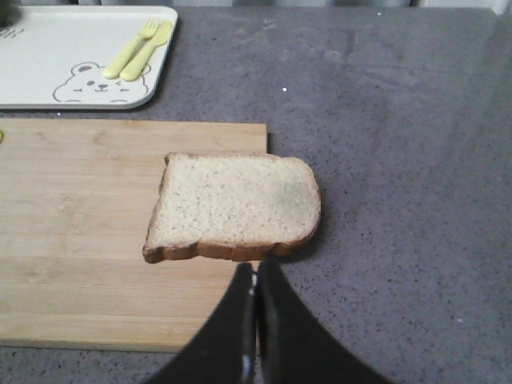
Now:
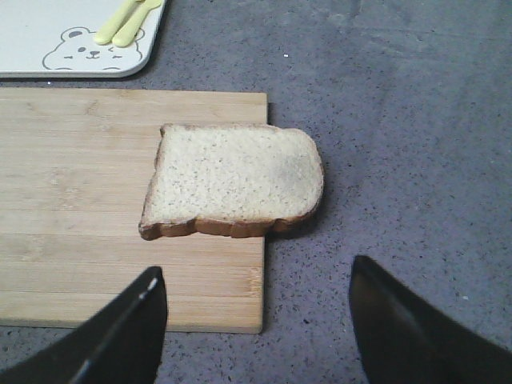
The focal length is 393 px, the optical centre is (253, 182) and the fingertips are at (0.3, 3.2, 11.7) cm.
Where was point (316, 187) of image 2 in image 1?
[314, 213]
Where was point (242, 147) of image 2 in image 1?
[243, 175]
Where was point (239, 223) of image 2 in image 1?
[240, 247]
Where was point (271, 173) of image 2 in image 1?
[270, 199]
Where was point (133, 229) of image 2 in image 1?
[137, 252]
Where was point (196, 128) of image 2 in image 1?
[199, 156]
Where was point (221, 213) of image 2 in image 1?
[222, 237]
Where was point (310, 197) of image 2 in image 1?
[308, 222]
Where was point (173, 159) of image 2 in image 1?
[176, 186]
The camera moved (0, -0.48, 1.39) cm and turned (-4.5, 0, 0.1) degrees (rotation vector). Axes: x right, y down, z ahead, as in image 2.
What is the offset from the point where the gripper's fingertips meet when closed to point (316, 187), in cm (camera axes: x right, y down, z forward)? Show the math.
In image 1: (314, 213)
Lens distortion: small
Corrected for the turn = (314, 213) rotated by (4.5, 0, -0.1) degrees = (314, 182)
Parallax in y = 182 − 187 = -5 px, too small to triangulate
Estimated depth ≈ 30.6 cm
Right of the camera = (x − centre x) × depth ÷ focal length = (316 − 253) × 30.6 ÷ 393 = 4.9 cm
Down from the camera = (y − centre y) × depth ÷ focal length = (187 − 182) × 30.6 ÷ 393 = 0.4 cm
Offset = (right, down, depth) − fingertips = (4.9, 0.4, 30.6) − (0.3, 3.2, 11.7) = (4.6, -2.8, 18.9) cm
Between the fingers? no
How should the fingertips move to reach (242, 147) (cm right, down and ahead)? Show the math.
In image 1: (243, 175)
Lens distortion: small
Corrected for the turn = (243, 175) rotated by (4.5, 0, -0.1) degrees = (243, 144)
Parallax in y = 144 − 147 = -3 px, too small to triangulate
Estimated depth ≈ 33.2 cm
Right of the camera = (x − centre x) × depth ÷ focal length = (242 − 253) × 33.2 ÷ 393 = -0.9 cm
Down from the camera = (y − centre y) × depth ÷ focal length = (147 − 182) × 33.2 ÷ 393 = -3.0 cm
Offset = (right, down, depth) − fingertips = (-0.9, -3.0, 33.2) − (0.3, 3.2, 11.7) = (-1.2, -6.2, 21.5) cm
Between the fingers? no
